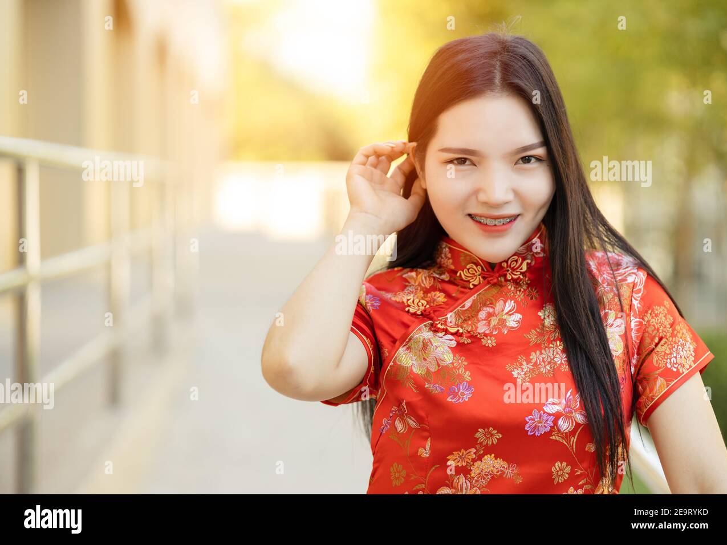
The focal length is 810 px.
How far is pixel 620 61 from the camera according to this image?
6681 mm

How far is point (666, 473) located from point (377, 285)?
55 centimetres

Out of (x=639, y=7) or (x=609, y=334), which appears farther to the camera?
(x=639, y=7)

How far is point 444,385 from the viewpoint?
1250 mm

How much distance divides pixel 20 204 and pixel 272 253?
25.4 feet

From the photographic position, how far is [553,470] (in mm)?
1217

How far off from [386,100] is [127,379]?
7.84 metres

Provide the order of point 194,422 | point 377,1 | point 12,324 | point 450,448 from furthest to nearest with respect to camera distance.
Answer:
point 377,1
point 12,324
point 194,422
point 450,448

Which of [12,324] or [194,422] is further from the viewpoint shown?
[12,324]

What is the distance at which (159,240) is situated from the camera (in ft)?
16.4

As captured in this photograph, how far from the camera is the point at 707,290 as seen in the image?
30.5 feet

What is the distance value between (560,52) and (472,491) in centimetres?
680

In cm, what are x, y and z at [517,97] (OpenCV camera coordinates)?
(24, -27, 126)

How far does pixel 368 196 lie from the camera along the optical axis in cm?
137

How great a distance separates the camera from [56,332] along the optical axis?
460 centimetres

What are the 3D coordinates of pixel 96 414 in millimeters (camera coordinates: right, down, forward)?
(-1106, 586, 3351)

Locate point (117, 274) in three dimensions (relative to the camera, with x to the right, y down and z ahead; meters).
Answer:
(-1.06, 0.01, 3.49)

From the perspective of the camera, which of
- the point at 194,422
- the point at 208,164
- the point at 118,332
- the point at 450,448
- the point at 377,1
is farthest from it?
the point at 208,164

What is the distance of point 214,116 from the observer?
70.4 feet

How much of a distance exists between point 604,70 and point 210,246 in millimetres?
5325

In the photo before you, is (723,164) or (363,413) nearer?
(363,413)

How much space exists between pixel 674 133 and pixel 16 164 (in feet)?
20.6

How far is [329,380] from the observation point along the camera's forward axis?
4.07 ft
